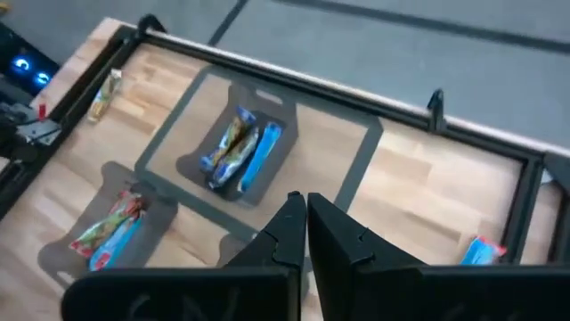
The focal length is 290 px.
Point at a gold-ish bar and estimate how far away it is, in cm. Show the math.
Location: (105, 94)
Edges: (91, 120), (119, 69)
Size in pixels = sqrt((119 - 91)^2 + (120 - 69)^2) = 58 px
Actual size: about 13.5 cm
Depth = focal length * actual size / size in pixels = 290 * 13.5 / 58 = 67.5 cm
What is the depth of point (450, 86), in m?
1.43
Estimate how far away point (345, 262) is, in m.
0.07
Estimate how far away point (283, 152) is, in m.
0.52
